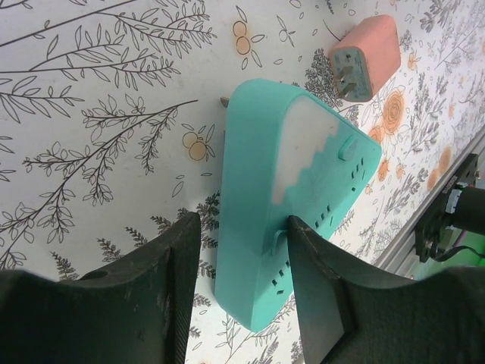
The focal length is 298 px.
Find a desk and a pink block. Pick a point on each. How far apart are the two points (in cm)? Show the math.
Desk: at (91, 91), depth: about 11.8 cm
Pink block: at (365, 54), depth: about 18.4 cm
Difference in the image plane: about 14.4 cm
Depth difference = 18.4 - 11.8 = 6.6 cm
Straight-line distance = sqrt(difference in the image plane^2 + depth difference^2) = sqrt(14.4^2 + 6.6^2) = 15.8 cm
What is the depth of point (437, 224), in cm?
40.3
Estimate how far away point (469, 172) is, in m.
0.451
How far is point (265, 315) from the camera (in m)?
0.169
